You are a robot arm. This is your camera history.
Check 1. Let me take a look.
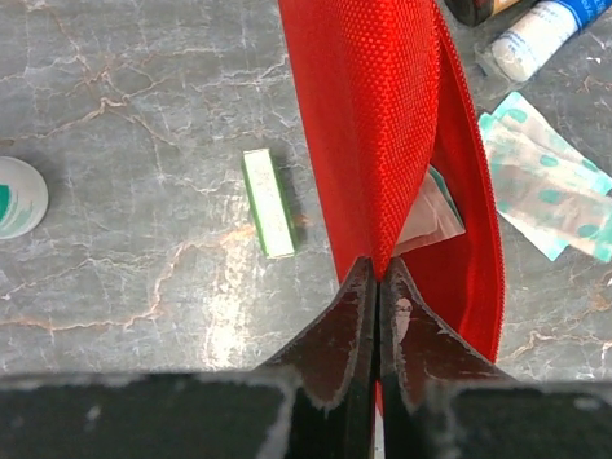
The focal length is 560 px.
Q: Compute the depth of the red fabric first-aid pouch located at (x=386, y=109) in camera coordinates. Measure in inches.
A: About 4.2 inches.
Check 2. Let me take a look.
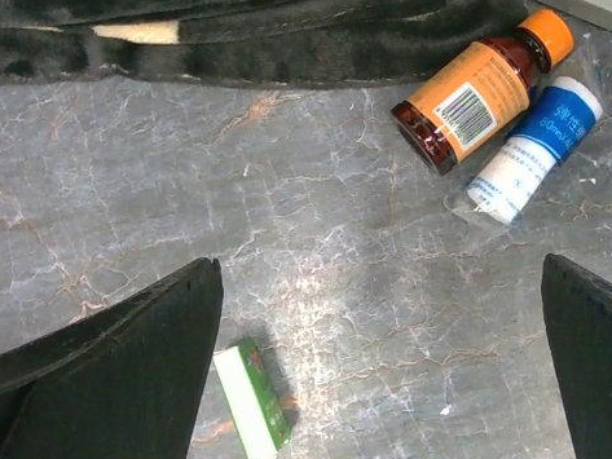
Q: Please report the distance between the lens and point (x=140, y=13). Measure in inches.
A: About 11.1 inches.
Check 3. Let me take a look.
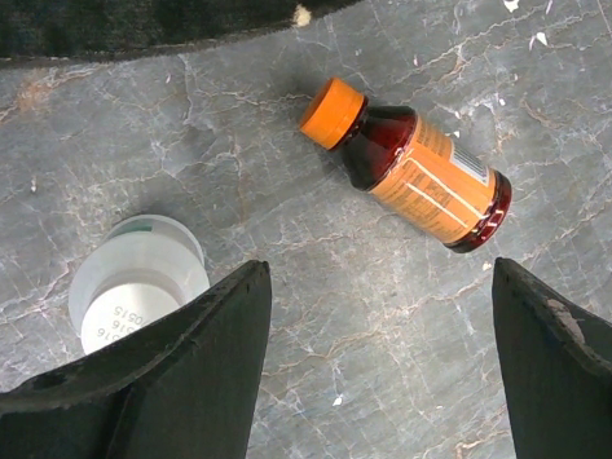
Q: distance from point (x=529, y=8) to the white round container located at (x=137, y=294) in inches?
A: About 9.5 inches.
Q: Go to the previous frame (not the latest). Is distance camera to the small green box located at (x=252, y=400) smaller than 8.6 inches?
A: No.
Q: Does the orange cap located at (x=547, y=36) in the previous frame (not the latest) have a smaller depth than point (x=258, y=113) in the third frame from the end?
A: Yes.
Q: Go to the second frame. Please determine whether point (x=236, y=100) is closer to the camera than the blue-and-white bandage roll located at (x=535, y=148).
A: No.
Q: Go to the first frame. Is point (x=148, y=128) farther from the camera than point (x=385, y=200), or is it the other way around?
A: Point (x=148, y=128).
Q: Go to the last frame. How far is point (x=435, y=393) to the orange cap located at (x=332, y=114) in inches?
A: About 6.6 inches.
